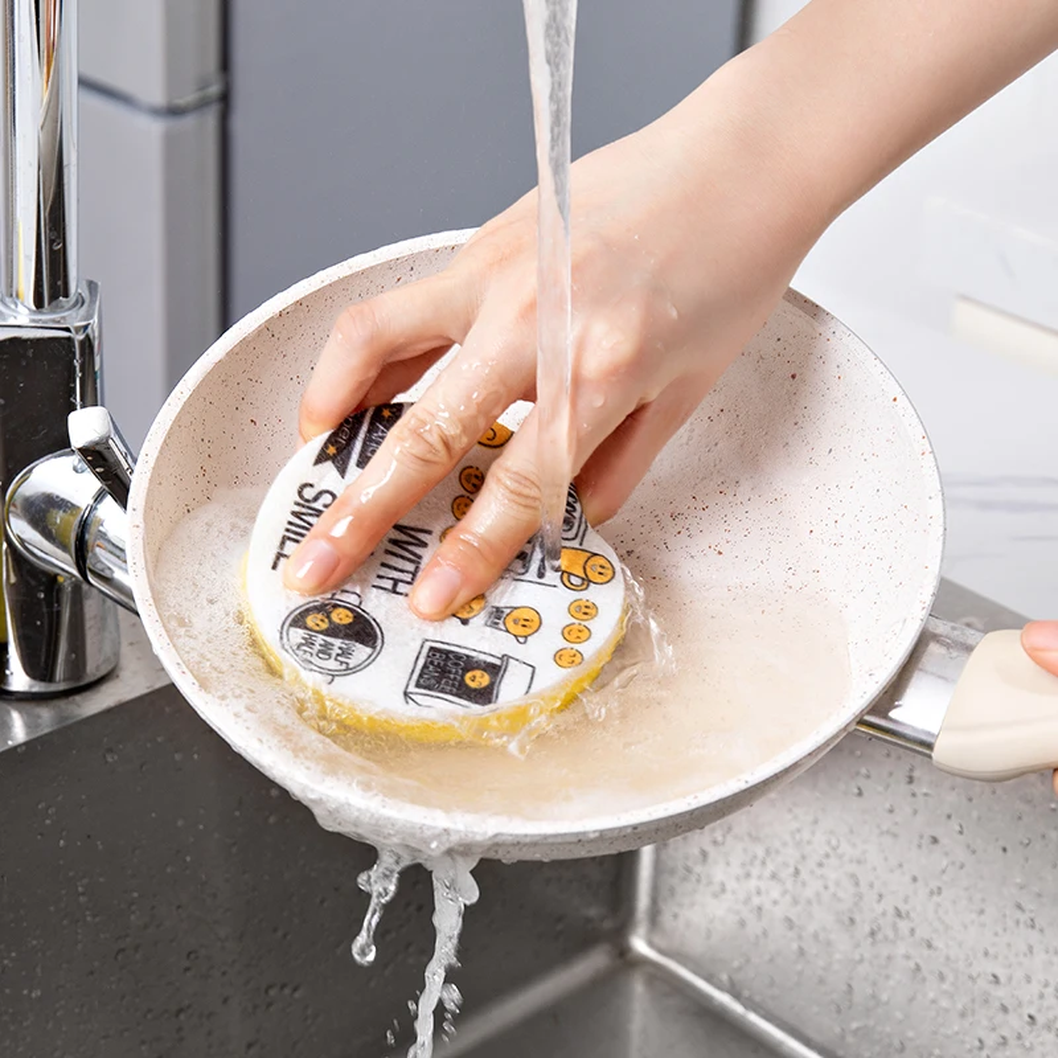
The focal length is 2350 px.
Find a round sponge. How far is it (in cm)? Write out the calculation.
Position in the image: (406, 648)
Edge pixels: (250, 545), (605, 661)
Apparent size = √((605 - 250)² + (661 - 545)²) = 373 px
True size ≈ 9.8 cm
Distance from the camera = focal length · true size / apparent size = 2350 · 9.8 / 373 = 61.7 cm
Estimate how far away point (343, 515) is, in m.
0.615
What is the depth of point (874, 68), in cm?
63.9
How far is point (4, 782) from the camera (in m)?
0.734
